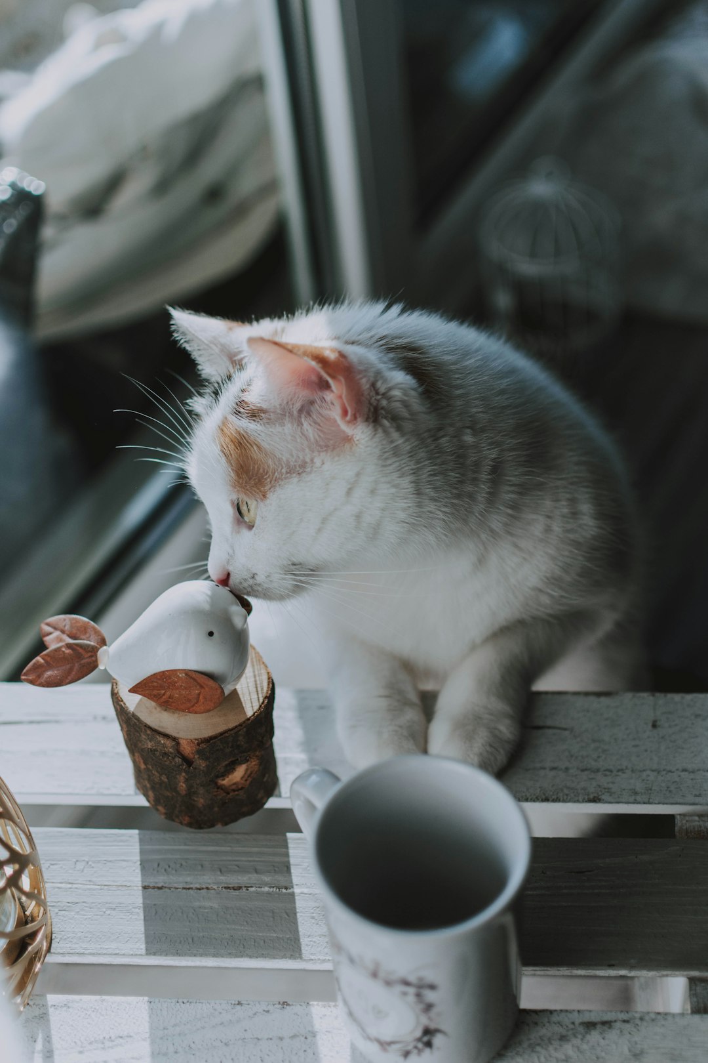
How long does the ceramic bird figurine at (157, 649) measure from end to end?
~9.4 cm

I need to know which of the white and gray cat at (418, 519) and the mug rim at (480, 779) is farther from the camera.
the white and gray cat

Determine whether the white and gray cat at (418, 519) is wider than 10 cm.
yes

